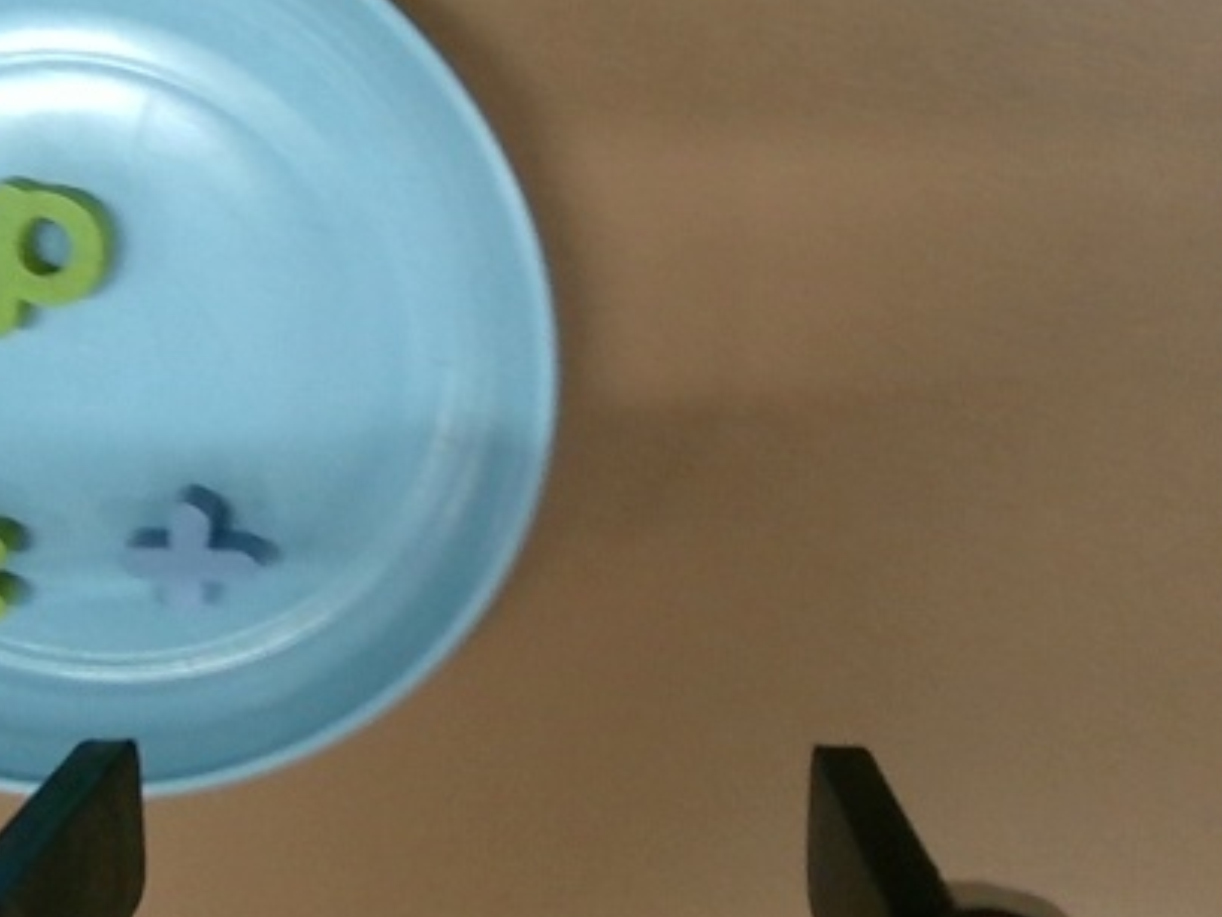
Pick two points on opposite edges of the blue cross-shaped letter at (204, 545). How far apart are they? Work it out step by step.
True size ~ 2.2 cm
Edge pixels: (160, 589), (229, 521)
Size in the image = sqrt((229 - 160)**2 + (589 - 521)**2) = 97 px
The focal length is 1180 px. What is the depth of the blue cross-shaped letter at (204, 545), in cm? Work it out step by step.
Distance = focal length * true size / size in the image = 1180 * 2.2 / 97 = 26.8 cm
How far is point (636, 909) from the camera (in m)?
0.318
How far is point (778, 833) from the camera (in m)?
0.313
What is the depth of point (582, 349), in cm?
26.5
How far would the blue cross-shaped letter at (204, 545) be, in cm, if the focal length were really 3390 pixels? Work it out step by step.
Distance = focal length * true size / size in the image = 3390 * 2.2 / 97 = 76.9 cm
